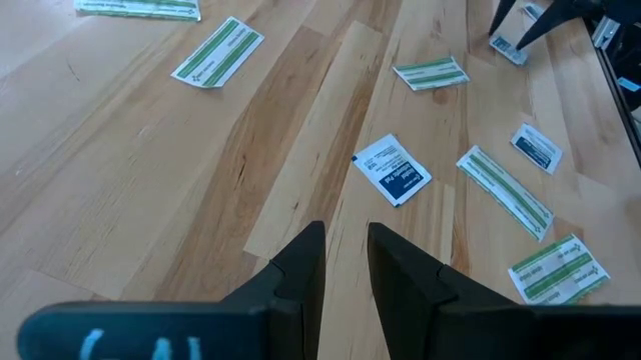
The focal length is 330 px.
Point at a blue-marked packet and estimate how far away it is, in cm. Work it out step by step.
Location: (397, 175)
Edges: (369, 146), (415, 193)
Size in the image = √((415 - 369)² + (193 - 146)²) = 66 px
True size ≈ 5.1 cm
Depth = focal length · true size / size in the image = 330 · 5.1 / 66 = 25.5 cm
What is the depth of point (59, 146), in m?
0.186
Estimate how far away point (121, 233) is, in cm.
17.2
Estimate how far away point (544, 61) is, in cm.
43.0
